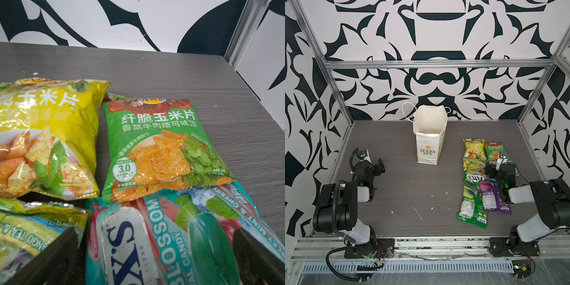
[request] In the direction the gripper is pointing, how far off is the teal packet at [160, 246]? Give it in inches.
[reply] approximately 0.3 inches
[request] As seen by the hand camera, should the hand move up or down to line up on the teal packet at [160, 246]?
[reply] down
